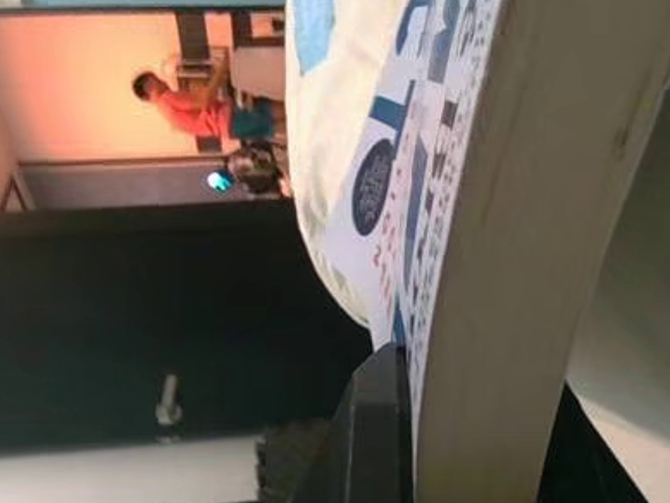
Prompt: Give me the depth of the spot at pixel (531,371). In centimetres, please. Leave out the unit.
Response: 6.2

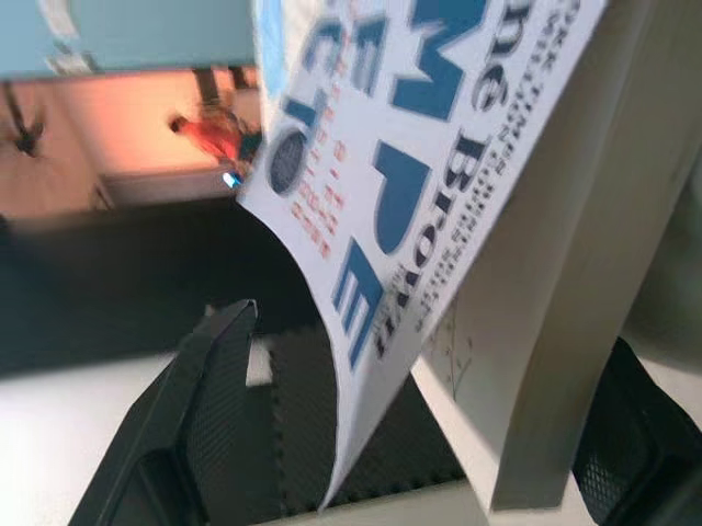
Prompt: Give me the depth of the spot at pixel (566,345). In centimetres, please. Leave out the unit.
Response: 7.1

